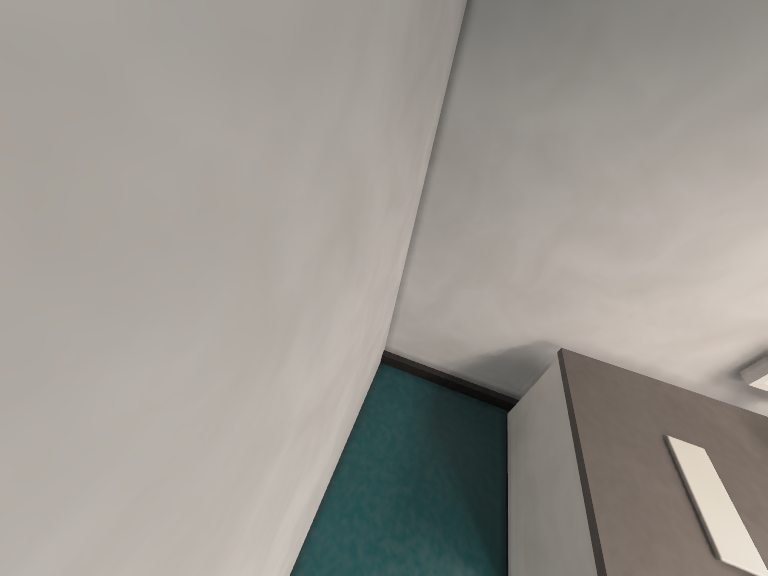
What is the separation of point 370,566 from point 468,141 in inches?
79.41

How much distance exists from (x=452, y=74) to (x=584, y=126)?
21.20 inches

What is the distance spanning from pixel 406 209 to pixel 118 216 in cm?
105.4

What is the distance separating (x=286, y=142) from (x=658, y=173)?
1.415 m

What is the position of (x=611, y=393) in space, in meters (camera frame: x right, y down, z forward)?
(1.099, 0.510, 1.378)

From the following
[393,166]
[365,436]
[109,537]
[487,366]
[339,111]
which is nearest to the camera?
[109,537]

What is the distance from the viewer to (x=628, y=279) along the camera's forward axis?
1345 mm

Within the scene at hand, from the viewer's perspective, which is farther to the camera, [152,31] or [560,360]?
[560,360]

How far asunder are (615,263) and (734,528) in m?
1.017

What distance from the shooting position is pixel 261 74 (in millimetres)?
248

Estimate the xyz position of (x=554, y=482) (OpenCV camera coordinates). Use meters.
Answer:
(0.759, 0.866, 1.270)

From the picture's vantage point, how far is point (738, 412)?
55.22 inches

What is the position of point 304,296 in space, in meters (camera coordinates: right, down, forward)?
(-0.134, 0.014, 0.482)

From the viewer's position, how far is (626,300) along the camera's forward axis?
1405 mm

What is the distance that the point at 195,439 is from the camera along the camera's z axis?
0.323 m

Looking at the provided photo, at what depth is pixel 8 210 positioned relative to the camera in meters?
0.133

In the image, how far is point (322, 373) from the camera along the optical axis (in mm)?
743

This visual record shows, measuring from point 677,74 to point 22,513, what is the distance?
1627 mm

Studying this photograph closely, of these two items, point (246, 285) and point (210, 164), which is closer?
point (210, 164)

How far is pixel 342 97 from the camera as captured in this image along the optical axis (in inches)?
15.41

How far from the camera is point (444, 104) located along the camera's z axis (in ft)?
3.860

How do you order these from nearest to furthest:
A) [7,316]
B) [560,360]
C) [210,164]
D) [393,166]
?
[7,316]
[210,164]
[393,166]
[560,360]

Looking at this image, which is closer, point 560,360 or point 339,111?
point 339,111
